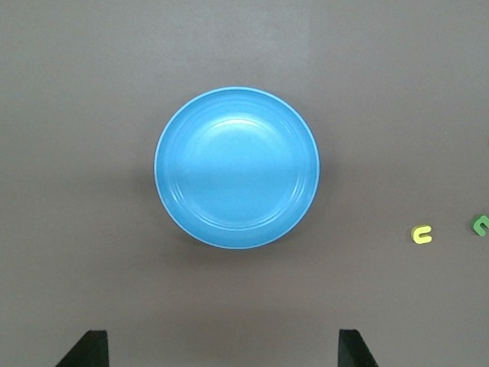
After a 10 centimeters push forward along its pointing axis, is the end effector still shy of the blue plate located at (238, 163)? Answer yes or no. Yes
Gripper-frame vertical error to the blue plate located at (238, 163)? Up by 6.7 centimeters
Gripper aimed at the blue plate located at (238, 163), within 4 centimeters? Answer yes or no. No
